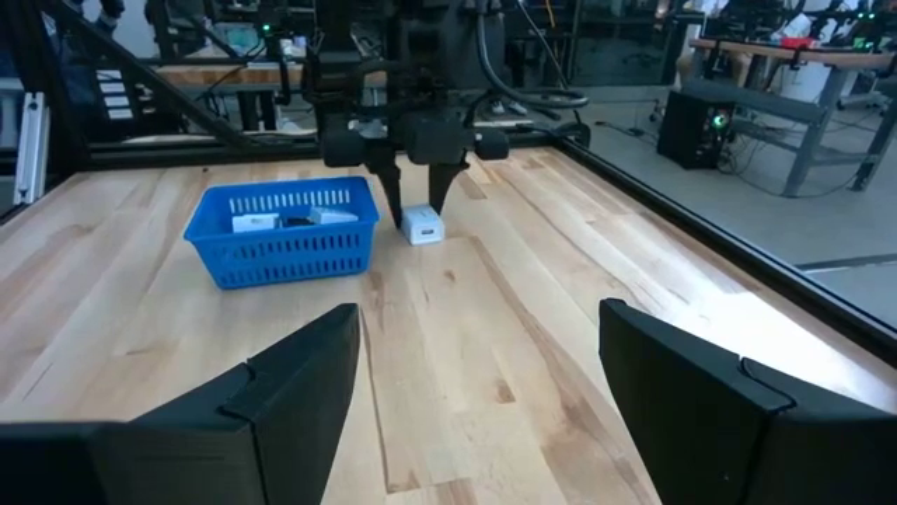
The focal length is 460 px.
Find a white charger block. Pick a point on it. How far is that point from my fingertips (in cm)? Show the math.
Where the fingertips would meet: at (490, 326), depth ≈ 10.9 cm
White charger block: at (422, 222), depth ≈ 46.5 cm
Forward = object depth − fingertip depth = 46.5 − 10.9 = 35.6 cm
Right of the fingertips ≈ -3.5 cm
Down from the fingertips ≈ -4.5 cm
Distance = √(forward² + right² + down²) = √(35.6² + (-3.5)² + (-4.5)²) = 36.1 cm
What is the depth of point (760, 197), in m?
2.745
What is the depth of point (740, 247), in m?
0.444
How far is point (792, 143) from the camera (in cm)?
302.7
